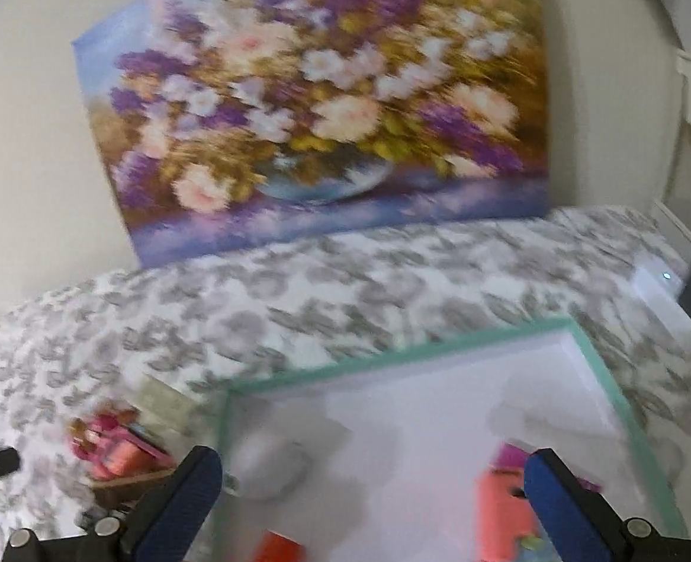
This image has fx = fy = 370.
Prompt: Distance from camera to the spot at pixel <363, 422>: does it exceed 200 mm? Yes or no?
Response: Yes.

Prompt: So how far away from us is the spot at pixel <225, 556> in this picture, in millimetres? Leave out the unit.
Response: 175

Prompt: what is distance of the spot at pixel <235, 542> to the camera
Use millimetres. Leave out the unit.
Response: 193

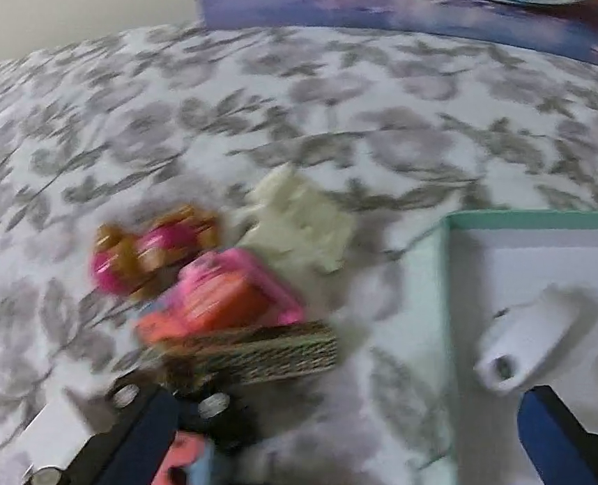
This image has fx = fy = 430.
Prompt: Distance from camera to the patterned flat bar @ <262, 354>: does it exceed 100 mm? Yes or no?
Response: Yes.

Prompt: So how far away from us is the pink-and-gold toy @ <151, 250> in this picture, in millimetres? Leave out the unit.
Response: 201

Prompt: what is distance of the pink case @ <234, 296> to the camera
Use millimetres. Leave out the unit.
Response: 205

